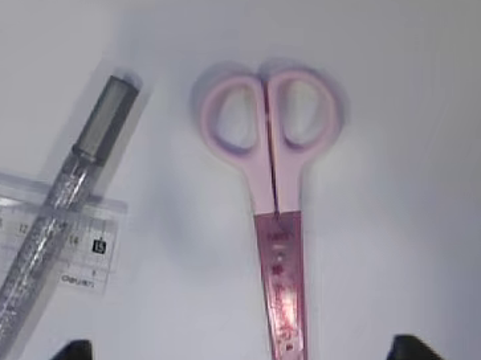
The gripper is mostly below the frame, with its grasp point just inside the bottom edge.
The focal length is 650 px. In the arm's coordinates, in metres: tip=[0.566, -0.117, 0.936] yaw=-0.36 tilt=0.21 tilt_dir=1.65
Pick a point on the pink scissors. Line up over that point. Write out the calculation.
Pink scissors: pixel (273, 199)
Where the gripper would land: (261, 203)
Offset right in the picture: about 0.005 m
Offset up in the picture: about 0.002 m
Picture right, in the arm's axes = (cos(yaw), sin(yaw)) = (cos(-0.36), sin(-0.36)) = (0.936, -0.352)
Picture up, in the arm's axes = (-sin(yaw), cos(yaw)) = (0.352, 0.936)
Move = offset right * picture right + offset up * picture up = 0.005 * (0.936, -0.352) + 0.002 * (0.352, 0.936) = (0.005, 0.000) m
New position = tip + move = (0.566, -0.117) + (0.005, 0.000) = (0.571, -0.117) m
Length of the move = sqrt(0.005^2 + 0.000^2) = 0.005 m
Already lined up (within 0.02 m)? 0.005 < 0.02, so yes
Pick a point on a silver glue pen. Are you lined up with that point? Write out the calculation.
Silver glue pen: pixel (52, 225)
Where the gripper would land: (261, 203)
Offset right in the picture: about -0.081 m
Offset up in the picture: about -0.009 m
Picture right, in the arm's axes = (cos(yaw), sin(yaw)) = (cos(-0.36), sin(-0.36)) = (0.936, -0.352)
Picture up, in the arm's axes = (-sin(yaw), cos(yaw)) = (0.352, 0.936)
Move = offset right * picture right + offset up * picture up = -0.081 * (0.936, -0.352) + (-0.009) * (0.352, 0.936) = (-0.079, 0.020) m
New position = tip + move = (0.566, -0.117) + (-0.079, 0.020) = (0.487, -0.097) m
Length of the move = sqrt((-0.079)^2 + 0.020^2) = 0.081 m
Lined up (within 0.02 m)? 0.081 >= 0.02, so no
